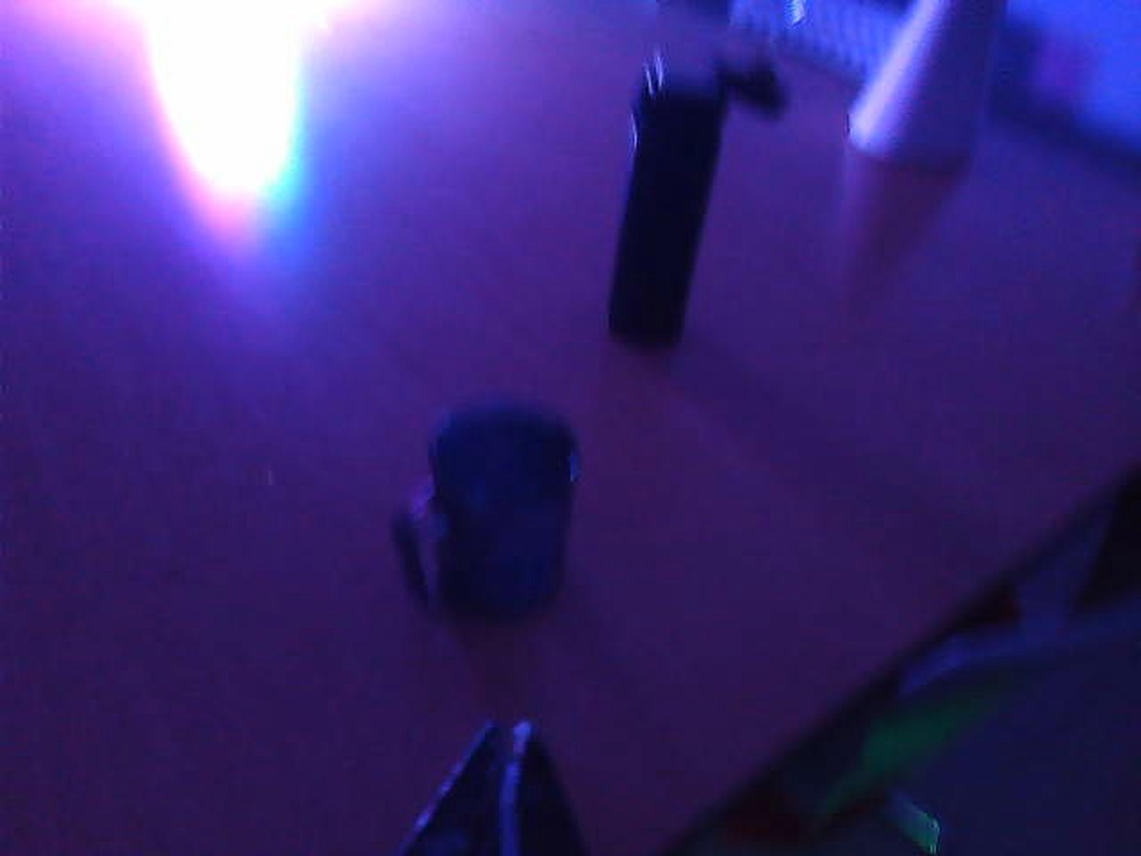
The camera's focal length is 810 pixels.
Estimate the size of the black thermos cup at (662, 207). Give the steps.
True span ~ 20.6 cm
Opposite edges: (640, 342), (684, 78)
Apparent span = sqrt((684 - 640)**2 + (342 - 78)**2) = 268 px
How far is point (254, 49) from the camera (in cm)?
113.0
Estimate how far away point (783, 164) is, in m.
0.98
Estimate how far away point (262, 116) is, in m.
0.96
